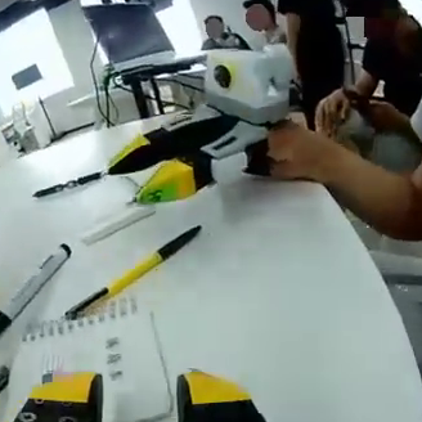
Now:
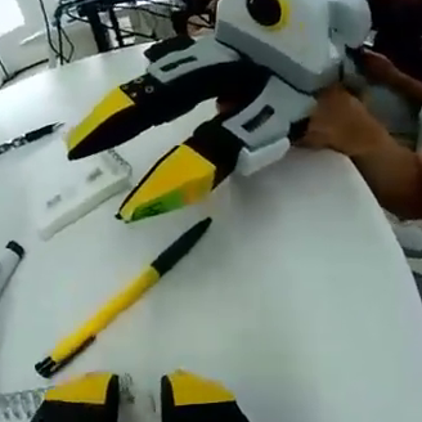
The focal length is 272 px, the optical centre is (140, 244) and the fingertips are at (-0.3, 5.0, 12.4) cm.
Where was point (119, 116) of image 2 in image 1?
[139, 150]
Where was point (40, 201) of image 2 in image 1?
[86, 220]
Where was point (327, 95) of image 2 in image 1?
[280, 128]
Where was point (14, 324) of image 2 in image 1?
[57, 296]
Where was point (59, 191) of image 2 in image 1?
[101, 215]
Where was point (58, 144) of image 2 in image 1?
[103, 184]
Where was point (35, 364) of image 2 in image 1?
[69, 315]
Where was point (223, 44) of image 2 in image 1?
[209, 106]
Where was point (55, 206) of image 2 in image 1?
[98, 224]
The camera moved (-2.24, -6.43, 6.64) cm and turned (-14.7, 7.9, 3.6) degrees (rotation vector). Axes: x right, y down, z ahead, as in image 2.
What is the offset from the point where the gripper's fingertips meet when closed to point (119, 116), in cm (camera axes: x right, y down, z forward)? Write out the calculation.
Same point in image 1: (139, 150)
Lens distortion: too large to triangulate
Depth by eye ≈ 13.8 cm
Right of the camera ≈ -1.2 cm
Down from the camera ≈ -7.1 cm
Offset = (right, down, depth) - fingertips = (-1.2, -7.1, 13.8) - (-0.3, 5.0, 12.4) = (-0.9, -12.1, 1.4) cm
Between the fingers? no
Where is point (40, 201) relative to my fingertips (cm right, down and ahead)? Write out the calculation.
Same point in image 1: (86, 220)
Lens distortion: small
Corrected for the turn = (86, 220) rotated by (14.7, -7.9, -3.6) degrees = (37, 149)
Shift in y = 149 - 201 = -52 px
Pixels from centre = 149 - 244 = -95 px
Depth = (focal length * move down - pixels from centre * move ahead) / shift = (272 * (-6.43) - (-95) * 6.64) / (-52) = (-1748.96 - (-630.8)) / (-52) = -1118.16 / (-52) = 21.5 cm
Right of the camera ≈ -8.3 cm
Down from the camera ≈ -3.6 cm
Offset = (right, down, depth) - fingertips = (-8.3, -3.6, 21.5) - (-0.3, 5.0, 12.4) = (-8.0, -8.6, 9.1) cm
Between the fingers? no
